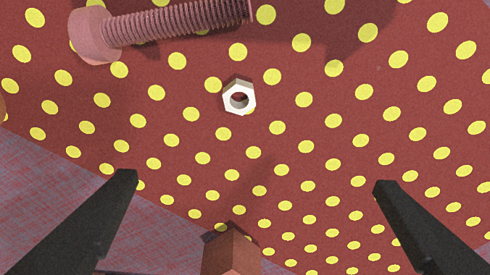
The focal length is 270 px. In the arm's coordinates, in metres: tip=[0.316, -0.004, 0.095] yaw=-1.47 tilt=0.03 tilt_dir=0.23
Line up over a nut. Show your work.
Nut: pixel (236, 105)
Where the gripper would land: (250, 106)
Error right in the picture ≈ -0.009 m
Error up in the picture ≈ -0.003 m
Picture right, in the arm's axes = (cos(yaw), sin(yaw)) = (cos(-1.47), sin(-1.47)) = (0.101, -0.995)
Picture up, in the arm's axes = (-sin(yaw), cos(yaw)) = (0.995, 0.101)
Move = error right · picture right + error up · picture up = -0.009 · (0.101, -0.995) + (-0.003) · (0.995, 0.101) = (-0.004, 0.009) m
New position = tip + move = (0.316, -0.004) + (-0.004, 0.009) = (0.312, 0.005) m
Length of the move = √((-0.004)² + 0.009²) = 0.010 m
Already lined up (within 0.02 m)? 0.010 < 0.02, so yes
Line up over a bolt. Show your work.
Bolt: pixel (147, 26)
Where the gripper would land: (250, 106)
Error right in the picture ≈ -0.055 m
Error up in the picture ≈ 0.049 m
Picture right, in the arm's axes = (cos(yaw), sin(yaw)) = (cos(-1.47), sin(-1.47)) = (0.101, -0.995)
Picture up, in the arm's axes = (-sin(yaw), cos(yaw)) = (0.995, 0.101)
Move = error right · picture right + error up · picture up = -0.055 · (0.101, -0.995) + 0.049 · (0.995, 0.101) = (0.043, 0.060) m
New position = tip + move = (0.316, -0.004) + (0.043, 0.060) = (0.359, 0.056) m
Length of the move = √(0.043² + 0.060²) = 0.074 m
Already lined up (within 0.02 m)? 0.074 ≥ 0.02, so no
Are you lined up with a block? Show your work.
Block: pixel (231, 257)
Where the gripper would land: (250, 106)
Error right in the picture ≈ -0.008 m
Error up in the picture ≈ -0.126 m
Picture right, in the arm's axes = (cos(yaw), sin(yaw)) = (cos(-1.47), sin(-1.47)) = (0.101, -0.995)
Picture up, in the arm's axes = (-sin(yaw), cos(yaw)) = (0.995, 0.101)
Move = error right · picture right + error up · picture up = -0.008 · (0.101, -0.995) + (-0.126) · (0.995, 0.101) = (-0.126, -0.005) m
New position = tip + move = (0.316, -0.004) + (-0.126, -0.005) = (0.190, -0.009) m
Length of the move = √((-0.126)² + (-0.005)²) = 0.126 m
Lined up (within 0.02 m)? 0.126 ≥ 0.02, so no
